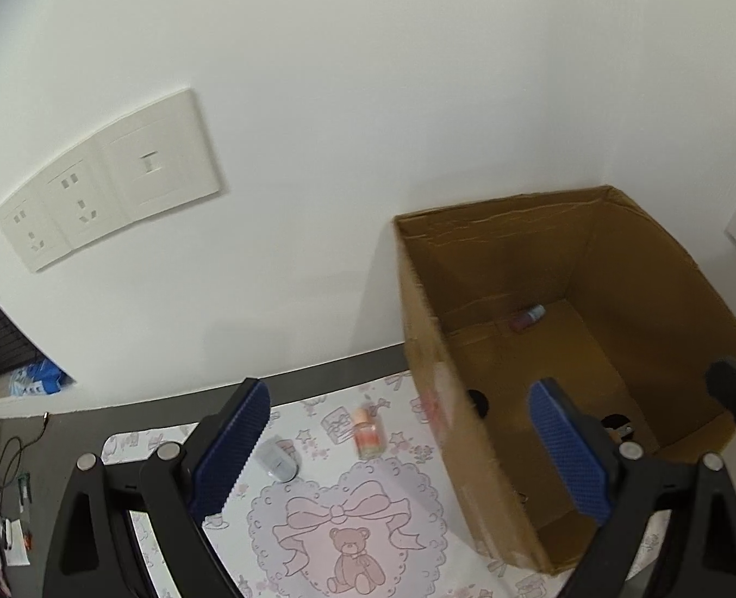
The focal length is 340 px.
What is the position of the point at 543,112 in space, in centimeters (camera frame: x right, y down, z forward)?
(14.5, -15.7, 22.1)

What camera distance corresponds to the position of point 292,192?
0.244 metres

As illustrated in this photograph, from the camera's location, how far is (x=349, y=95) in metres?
0.194

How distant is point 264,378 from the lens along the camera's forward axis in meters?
0.437

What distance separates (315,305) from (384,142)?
187mm

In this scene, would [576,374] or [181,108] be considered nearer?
[181,108]

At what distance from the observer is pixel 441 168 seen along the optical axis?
0.253 m

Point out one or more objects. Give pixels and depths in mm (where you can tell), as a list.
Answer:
- wall sockets (104,199)
- cardboard box (501,264): 343 mm
- bottle (366,433): 360 mm
- patterned mat (338,525): 309 mm

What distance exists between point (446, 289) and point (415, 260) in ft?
0.216

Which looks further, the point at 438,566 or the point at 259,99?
the point at 438,566

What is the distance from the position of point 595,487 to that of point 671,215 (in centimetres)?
39.1

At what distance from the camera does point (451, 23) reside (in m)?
0.160

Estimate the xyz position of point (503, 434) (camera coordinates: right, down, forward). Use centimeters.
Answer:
(15.1, 15.7, 33.8)

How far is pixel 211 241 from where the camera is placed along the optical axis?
0.848 ft

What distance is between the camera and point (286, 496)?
1.097 feet

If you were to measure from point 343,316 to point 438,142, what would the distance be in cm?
21.6

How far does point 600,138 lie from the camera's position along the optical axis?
247mm
